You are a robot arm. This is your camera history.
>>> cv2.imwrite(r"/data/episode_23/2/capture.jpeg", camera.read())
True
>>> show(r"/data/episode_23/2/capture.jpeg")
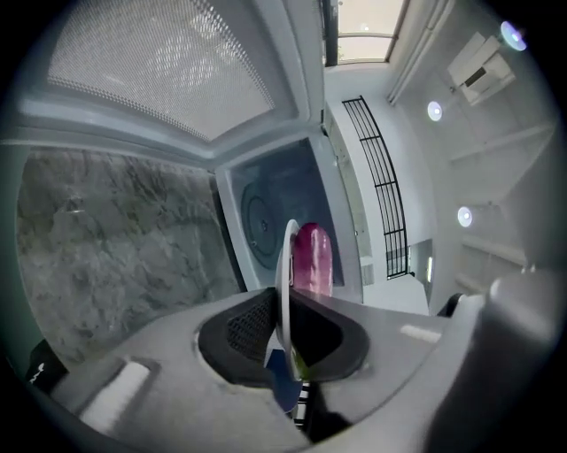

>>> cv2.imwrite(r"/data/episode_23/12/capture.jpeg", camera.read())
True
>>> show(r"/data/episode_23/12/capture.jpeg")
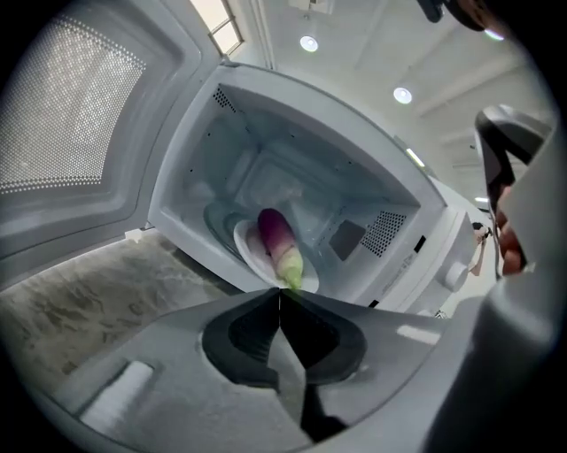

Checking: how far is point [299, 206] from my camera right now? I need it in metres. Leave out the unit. 0.42
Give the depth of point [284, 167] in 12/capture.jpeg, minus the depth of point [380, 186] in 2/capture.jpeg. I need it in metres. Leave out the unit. -3.03
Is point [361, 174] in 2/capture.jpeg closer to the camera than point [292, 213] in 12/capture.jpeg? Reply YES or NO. NO.
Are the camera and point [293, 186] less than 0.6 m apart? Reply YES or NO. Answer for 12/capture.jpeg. YES.
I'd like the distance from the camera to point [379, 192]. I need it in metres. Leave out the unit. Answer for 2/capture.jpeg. 3.44
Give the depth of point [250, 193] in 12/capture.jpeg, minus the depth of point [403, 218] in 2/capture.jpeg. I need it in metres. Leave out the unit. -2.90
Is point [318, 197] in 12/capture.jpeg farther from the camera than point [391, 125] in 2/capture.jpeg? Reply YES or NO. NO.
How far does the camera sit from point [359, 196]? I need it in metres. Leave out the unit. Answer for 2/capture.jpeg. 3.65
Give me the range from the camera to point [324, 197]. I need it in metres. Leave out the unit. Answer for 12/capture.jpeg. 0.40
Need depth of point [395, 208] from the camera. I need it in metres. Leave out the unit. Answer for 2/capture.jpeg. 3.37
